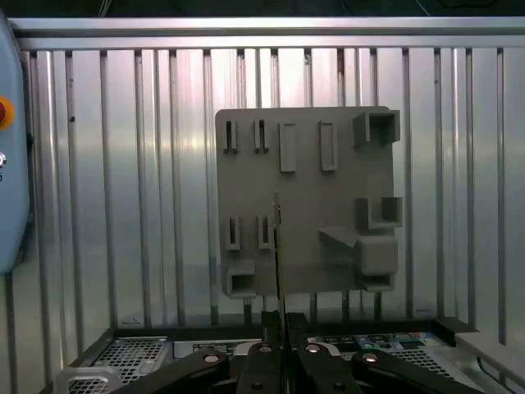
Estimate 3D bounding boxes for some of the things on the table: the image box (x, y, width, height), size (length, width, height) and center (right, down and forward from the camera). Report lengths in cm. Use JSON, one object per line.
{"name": "gray plastic fixture board", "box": [216, 107, 187, 190], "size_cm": [21.4, 20.3, 14.4], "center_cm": [5.5, 0.5, 31.6]}

